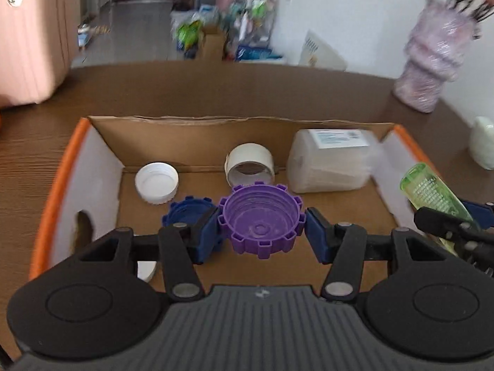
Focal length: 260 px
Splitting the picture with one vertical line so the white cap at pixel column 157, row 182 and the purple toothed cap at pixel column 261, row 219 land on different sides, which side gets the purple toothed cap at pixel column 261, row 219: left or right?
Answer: right
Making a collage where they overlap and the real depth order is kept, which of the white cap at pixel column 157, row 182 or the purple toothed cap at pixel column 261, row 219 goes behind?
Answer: the white cap
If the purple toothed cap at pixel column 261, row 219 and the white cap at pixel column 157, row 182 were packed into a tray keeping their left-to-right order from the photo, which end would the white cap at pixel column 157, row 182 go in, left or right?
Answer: left
